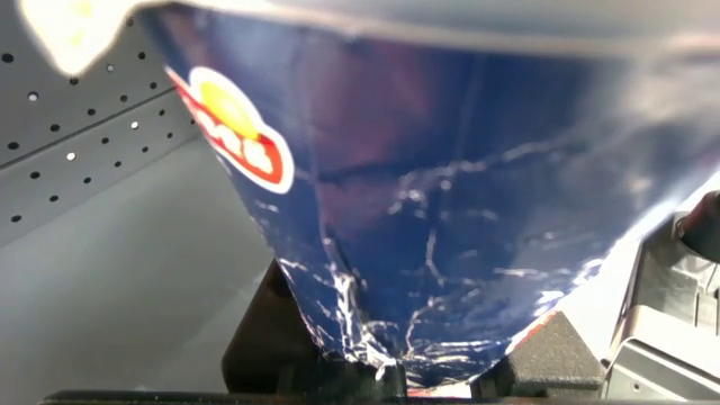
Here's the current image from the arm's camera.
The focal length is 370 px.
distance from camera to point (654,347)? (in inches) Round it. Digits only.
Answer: 15
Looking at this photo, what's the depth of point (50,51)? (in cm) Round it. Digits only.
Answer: 23
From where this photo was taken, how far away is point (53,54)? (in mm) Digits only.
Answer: 232
